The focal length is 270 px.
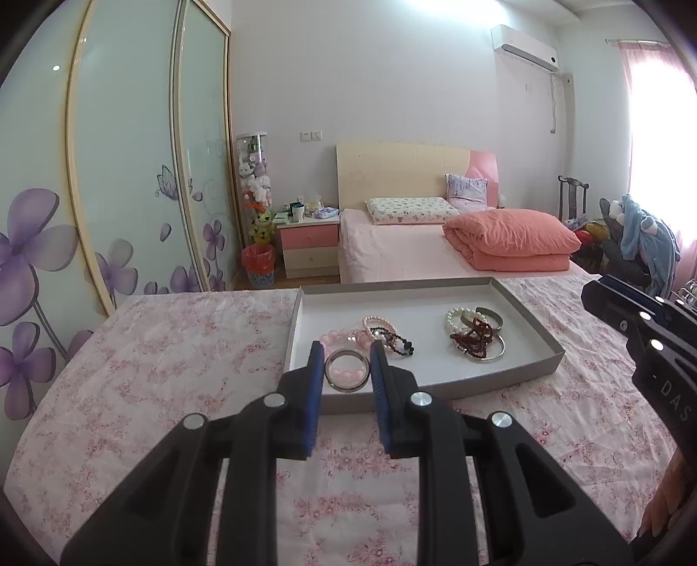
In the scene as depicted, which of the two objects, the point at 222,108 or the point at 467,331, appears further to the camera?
the point at 222,108

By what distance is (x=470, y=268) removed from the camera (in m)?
1.214

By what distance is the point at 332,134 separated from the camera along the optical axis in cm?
192.6

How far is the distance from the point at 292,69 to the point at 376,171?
115.0cm

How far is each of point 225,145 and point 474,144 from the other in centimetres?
215.3

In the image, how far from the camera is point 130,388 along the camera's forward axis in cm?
24.1

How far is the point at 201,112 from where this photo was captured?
129.4 centimetres

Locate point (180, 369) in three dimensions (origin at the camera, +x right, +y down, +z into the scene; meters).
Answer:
(-0.213, 0.109, 0.282)

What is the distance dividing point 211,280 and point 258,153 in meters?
1.001

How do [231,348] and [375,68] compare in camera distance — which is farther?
[375,68]

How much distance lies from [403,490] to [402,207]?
1.864 m

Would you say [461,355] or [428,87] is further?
[428,87]

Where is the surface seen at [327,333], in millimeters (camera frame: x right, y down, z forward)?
(-26, 64, 348)

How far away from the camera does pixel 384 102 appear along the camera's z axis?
1821 millimetres

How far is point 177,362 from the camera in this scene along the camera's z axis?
0.294 meters

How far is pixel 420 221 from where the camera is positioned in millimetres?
1775

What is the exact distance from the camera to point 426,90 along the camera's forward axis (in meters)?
1.772

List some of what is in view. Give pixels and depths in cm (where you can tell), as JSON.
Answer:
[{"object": "silver ring", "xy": [347, 370]}, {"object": "tray", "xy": [538, 344], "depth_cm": 28.5}]
